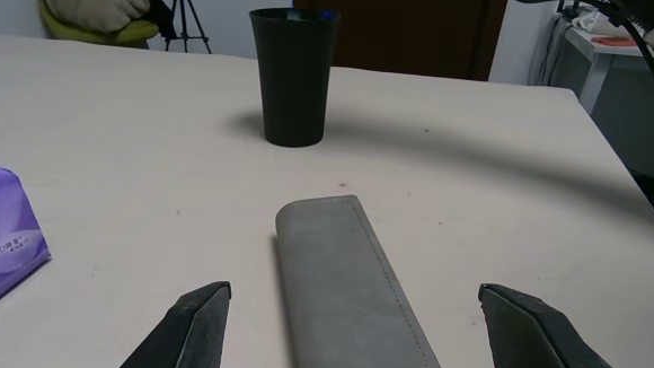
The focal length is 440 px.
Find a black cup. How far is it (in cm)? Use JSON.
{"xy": [293, 40], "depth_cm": 36.9}
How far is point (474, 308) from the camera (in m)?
0.24
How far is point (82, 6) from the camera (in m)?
1.40
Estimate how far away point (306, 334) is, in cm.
19.6
